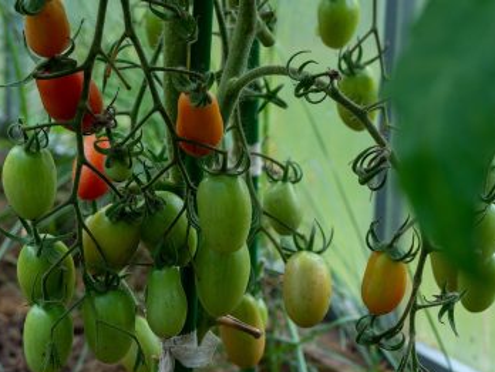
How long is the orange tomato at (88, 176) in reality?
[a] 4.7 centimetres
[b] 7.5 centimetres

a

the green tomato at (224, 211), width
[a] 1.6 centimetres
[b] 3.5 centimetres
[c] 0.7 centimetres
[d] 0.3 centimetres

b

Give your best guess for how wide the elongated plum tomato at (110, 322) is.
[a] 6.8 centimetres
[b] 3.6 centimetres

b

Tell me the actual length of the green tomato at (224, 211).
[a] 1.8 centimetres
[b] 5.0 centimetres
[c] 1.1 centimetres
[d] 3.0 centimetres

b

Give me the longest visible dimension of the elongated plum tomato at (110, 322).
[a] 7.5 centimetres
[b] 5.0 centimetres
[c] 3.4 centimetres

b

How far is the green tomato at (224, 211) from where the picture was taken?
[a] 306.7 centimetres
[b] 52.4 centimetres
[c] 94.4 centimetres
[d] 170.1 centimetres

c

